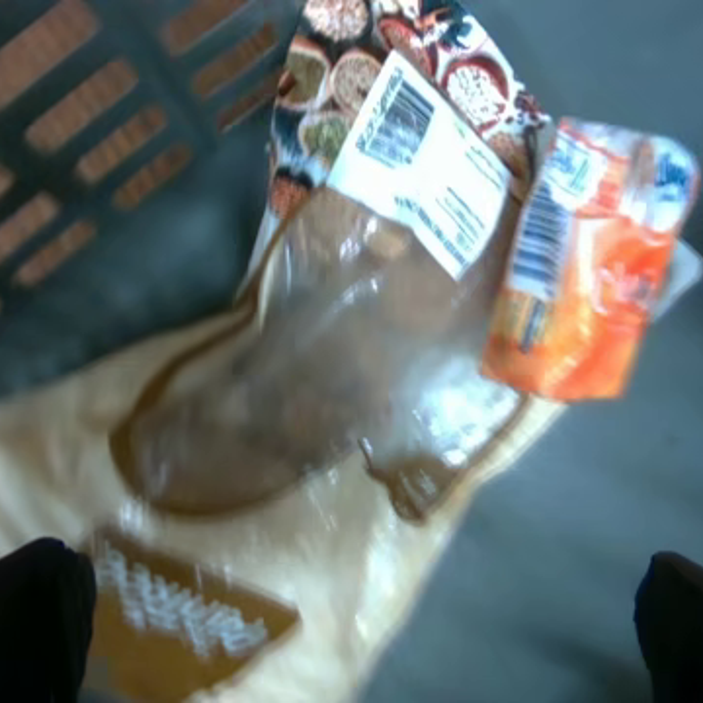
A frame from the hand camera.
Input: After a pan to centre the orange packet seen at <612, 202> that goes twice as far as needed, on which side of centre does the orange packet seen at <612, 202> end up, left or right?
Output: left
Input: For someone standing behind the camera and facing the same way, is the orange packet seen at <612, 202> to their right or left of the barcode seen at <389, 147>?
Output: right
